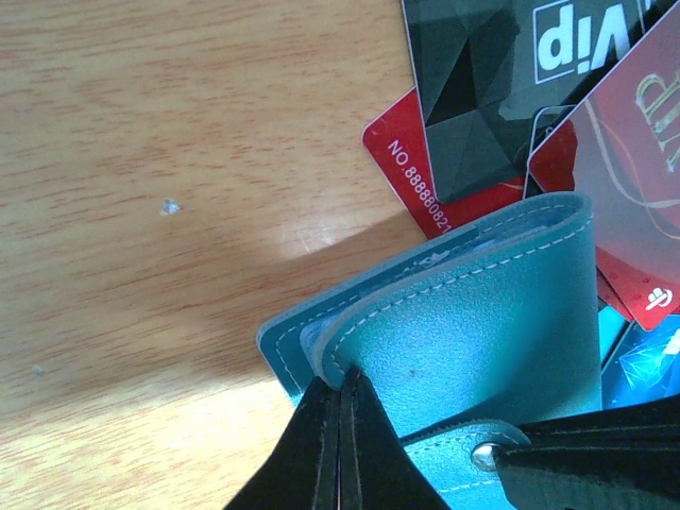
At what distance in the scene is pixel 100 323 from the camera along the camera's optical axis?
0.08m

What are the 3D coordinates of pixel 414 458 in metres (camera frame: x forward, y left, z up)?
(0.102, -0.019, -0.051)

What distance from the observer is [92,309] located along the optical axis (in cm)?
8.3

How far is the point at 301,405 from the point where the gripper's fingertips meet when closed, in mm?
21

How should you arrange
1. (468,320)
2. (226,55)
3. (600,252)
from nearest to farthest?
(226,55) → (468,320) → (600,252)

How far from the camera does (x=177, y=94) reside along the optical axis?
0.237ft

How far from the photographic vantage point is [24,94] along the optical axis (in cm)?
6.6

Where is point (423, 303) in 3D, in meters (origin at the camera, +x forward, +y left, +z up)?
(0.089, -0.018, -0.011)

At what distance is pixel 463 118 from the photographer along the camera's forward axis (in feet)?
0.29

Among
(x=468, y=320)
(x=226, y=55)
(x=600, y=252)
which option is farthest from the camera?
(x=600, y=252)

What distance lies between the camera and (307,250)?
9.2 cm

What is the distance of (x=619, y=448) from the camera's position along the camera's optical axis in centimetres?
8.2

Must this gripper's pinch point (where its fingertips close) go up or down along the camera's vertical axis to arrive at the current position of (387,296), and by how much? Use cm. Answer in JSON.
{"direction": "up", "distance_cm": 2.4}

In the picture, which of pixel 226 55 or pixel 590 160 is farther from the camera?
pixel 590 160

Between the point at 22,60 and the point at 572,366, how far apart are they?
13.1cm

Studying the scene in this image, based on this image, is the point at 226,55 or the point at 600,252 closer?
the point at 226,55

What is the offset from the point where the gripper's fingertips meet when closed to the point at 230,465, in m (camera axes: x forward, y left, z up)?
(0.015, 0.029, -0.023)

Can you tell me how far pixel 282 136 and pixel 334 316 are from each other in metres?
0.04

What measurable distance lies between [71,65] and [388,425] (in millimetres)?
78

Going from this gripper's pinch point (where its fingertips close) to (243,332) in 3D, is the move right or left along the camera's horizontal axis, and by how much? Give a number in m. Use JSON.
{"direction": "left", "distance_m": 0.022}

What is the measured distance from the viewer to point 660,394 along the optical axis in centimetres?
14.9

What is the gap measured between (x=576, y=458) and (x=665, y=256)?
0.07m

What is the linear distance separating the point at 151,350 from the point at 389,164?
6.5 centimetres

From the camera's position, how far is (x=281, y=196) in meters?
0.09

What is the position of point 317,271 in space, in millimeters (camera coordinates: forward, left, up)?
(94, 4, -4)
